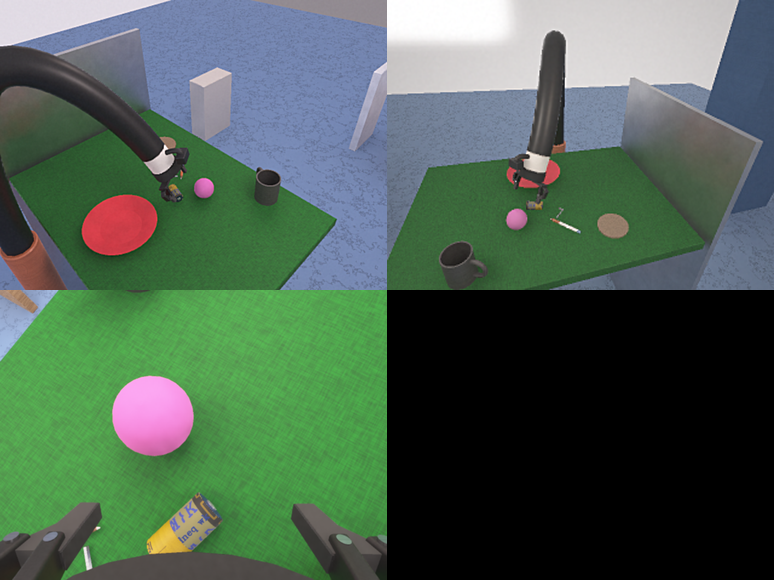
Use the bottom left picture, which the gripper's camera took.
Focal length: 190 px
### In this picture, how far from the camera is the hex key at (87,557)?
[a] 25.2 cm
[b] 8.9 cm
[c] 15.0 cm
[c]

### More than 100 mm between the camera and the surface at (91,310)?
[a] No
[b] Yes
[b]

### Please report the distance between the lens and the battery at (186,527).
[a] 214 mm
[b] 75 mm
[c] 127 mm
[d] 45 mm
[c]

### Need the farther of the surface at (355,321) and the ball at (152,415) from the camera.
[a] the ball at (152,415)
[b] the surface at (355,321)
[b]

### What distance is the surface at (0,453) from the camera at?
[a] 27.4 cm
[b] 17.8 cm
[b]

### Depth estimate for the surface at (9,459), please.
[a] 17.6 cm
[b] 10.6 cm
[a]

